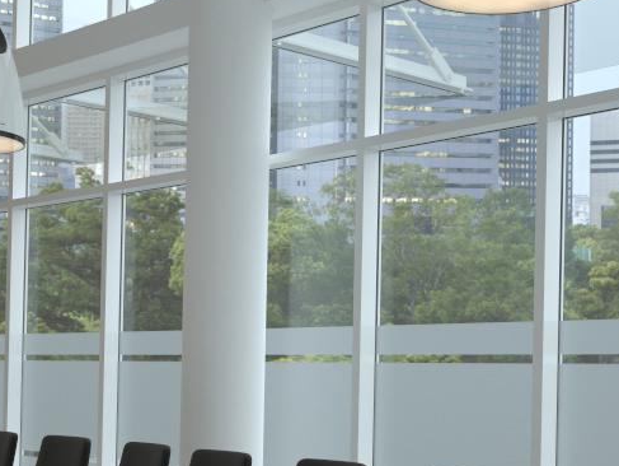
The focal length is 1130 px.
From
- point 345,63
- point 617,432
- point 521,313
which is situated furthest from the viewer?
point 345,63

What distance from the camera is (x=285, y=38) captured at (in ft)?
31.4

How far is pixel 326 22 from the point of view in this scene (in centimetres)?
922

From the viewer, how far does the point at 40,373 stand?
11469 mm

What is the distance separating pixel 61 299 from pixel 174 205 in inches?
74.0

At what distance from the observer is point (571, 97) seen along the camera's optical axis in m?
7.38

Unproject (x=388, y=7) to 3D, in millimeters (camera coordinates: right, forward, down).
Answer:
(587, 8821, -1686)

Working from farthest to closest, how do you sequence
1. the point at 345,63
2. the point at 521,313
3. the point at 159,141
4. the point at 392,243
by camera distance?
the point at 159,141 > the point at 345,63 > the point at 392,243 > the point at 521,313

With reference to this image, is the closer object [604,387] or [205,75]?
[604,387]

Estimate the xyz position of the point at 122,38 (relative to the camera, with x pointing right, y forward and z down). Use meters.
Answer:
(-1.66, 10.19, -1.71)

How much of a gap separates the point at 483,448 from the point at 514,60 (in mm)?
2652

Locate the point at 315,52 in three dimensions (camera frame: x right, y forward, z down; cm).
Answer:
(4, 930, -143)

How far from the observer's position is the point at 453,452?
311 inches

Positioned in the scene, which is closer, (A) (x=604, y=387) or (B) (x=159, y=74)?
(A) (x=604, y=387)

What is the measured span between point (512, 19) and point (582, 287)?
1.93m

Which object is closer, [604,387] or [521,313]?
[604,387]

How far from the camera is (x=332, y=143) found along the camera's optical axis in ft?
29.8

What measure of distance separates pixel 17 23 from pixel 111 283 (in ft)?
10.5

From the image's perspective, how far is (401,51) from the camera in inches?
342

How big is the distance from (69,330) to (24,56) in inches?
107

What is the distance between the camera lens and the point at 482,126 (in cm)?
787

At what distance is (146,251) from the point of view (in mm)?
10537

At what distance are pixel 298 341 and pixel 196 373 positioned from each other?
0.97m
